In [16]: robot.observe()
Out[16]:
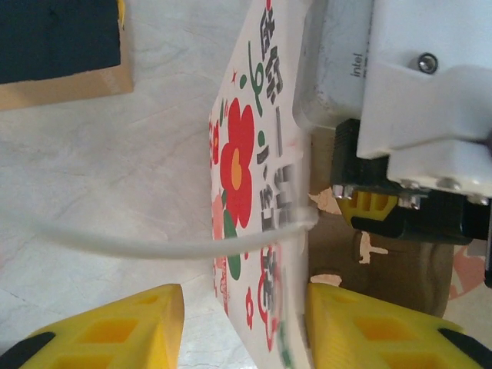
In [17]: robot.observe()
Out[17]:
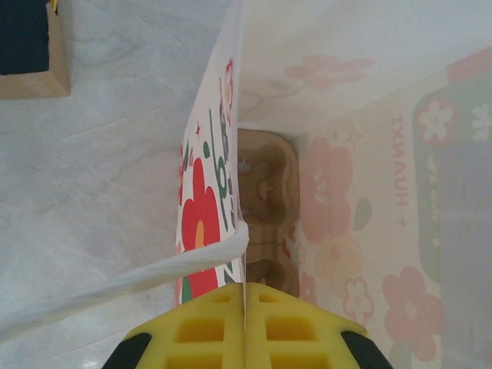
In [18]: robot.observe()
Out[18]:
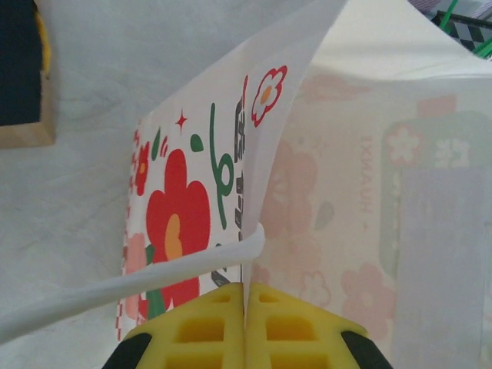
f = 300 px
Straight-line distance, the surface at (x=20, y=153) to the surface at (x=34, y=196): 5 cm.
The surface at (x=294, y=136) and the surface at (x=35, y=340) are 31 cm apart.
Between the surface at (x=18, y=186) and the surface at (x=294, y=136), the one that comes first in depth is the surface at (x=294, y=136).
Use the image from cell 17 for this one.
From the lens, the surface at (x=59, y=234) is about 29 cm away.
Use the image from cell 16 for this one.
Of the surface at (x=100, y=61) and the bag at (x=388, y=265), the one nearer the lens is the bag at (x=388, y=265).
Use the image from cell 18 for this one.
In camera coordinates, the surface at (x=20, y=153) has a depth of 33 cm.
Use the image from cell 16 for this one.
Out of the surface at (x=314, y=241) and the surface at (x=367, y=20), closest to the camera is the surface at (x=367, y=20).
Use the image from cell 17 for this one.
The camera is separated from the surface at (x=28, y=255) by 28 cm.
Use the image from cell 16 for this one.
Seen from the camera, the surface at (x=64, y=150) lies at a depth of 35 cm.
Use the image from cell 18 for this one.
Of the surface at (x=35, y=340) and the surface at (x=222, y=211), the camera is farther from the surface at (x=35, y=340).
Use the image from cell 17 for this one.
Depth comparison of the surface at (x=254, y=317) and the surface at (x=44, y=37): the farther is the surface at (x=44, y=37).
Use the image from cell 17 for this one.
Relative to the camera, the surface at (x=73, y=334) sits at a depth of 29 cm.
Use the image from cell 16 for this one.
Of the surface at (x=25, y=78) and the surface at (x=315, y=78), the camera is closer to the surface at (x=315, y=78).
